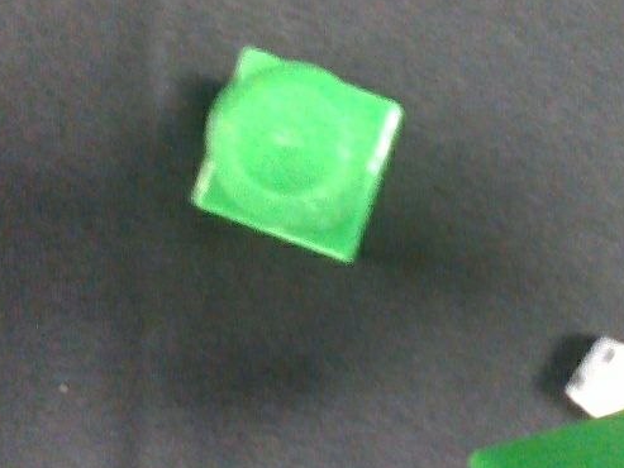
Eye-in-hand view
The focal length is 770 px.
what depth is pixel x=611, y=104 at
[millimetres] 176 mm.
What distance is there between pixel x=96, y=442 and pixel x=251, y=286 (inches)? About 2.0 in, straight-line.
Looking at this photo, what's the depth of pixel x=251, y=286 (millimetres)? 181 mm from the camera.
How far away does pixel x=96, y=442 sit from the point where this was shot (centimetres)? Depth: 18.3 cm.
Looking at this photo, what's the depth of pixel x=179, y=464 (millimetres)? That's 182 mm.
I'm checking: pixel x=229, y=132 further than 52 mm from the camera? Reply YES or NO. YES
